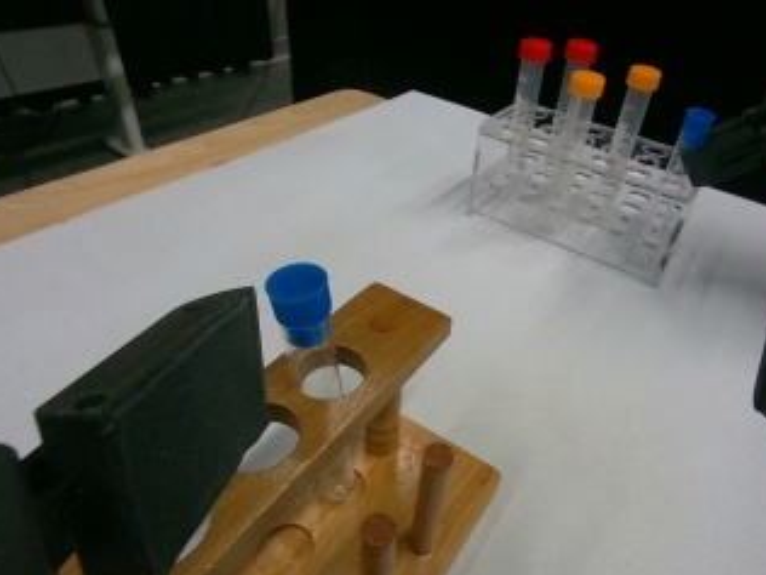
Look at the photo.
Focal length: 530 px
[request] To get the blue cap near column 299, row 282 sharp after focusing on the orange cap near column 643, row 76, would the focus have to move closer in?
[1] no
[2] yes
[reply] [2]
[request] If a cover slid in from the right edge of the image, would the orange cap near column 643, row 76 be hidden before or after the blue cap near column 299, row 282?
[1] after
[2] before
[reply] [2]
[request] Which way should I slide the picture under the crop box to centre the orange cap near column 643, row 76, left or right?
[1] right
[2] left
[reply] [2]
[request] Sliding a ruler held flat across the picture from its bottom edge upward, which of the blue cap near column 299, row 282 or the orange cap near column 643, row 76 does the ruler reach first?
[1] the blue cap
[2] the orange cap
[reply] [1]
[request] With depth measured from the camera, does `depth(the blue cap near column 299, row 282) < depth(the orange cap near column 643, row 76)` hold?
[1] no
[2] yes
[reply] [2]
